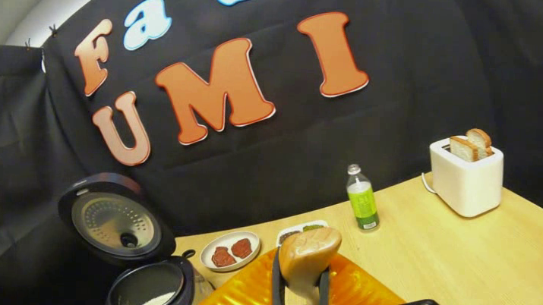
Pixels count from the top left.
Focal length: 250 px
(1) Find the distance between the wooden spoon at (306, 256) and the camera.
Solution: It's about 105mm away.
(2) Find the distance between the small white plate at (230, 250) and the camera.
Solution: It's about 717mm away.
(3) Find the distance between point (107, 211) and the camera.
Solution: It's about 406mm away.
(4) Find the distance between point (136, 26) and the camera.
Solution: It's about 725mm away.
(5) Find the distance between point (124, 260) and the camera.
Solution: It's about 450mm away.
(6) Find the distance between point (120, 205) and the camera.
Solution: It's about 412mm away.
